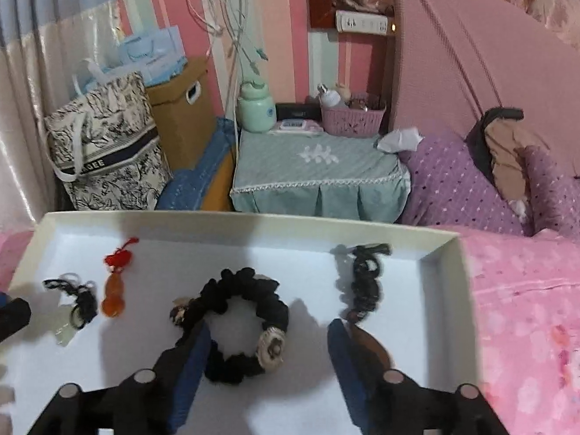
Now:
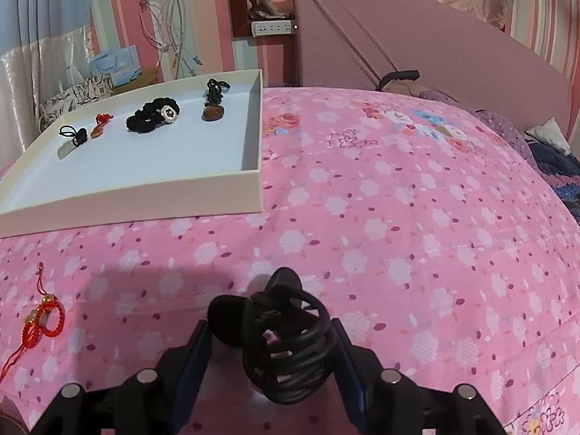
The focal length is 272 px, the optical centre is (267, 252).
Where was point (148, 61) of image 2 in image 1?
[195, 48]
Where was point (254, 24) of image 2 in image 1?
[339, 14]
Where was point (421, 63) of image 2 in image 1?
[525, 100]
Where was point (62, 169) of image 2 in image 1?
hidden
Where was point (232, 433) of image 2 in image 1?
out of view
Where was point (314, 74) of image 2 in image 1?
[412, 96]
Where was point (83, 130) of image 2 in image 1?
[82, 294]
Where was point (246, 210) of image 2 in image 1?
out of view
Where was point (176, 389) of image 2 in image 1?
on the gripper
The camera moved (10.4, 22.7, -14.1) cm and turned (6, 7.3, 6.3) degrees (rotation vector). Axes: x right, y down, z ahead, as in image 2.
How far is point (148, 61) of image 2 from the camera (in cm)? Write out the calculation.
Same point in image 1: (195, 48)
Lens distortion: too large to triangulate
Depth by eye: about 79.2 cm
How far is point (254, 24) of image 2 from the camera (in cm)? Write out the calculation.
Same point in image 1: (339, 14)
Lens distortion: too large to triangulate
Depth by eye: about 71.5 cm
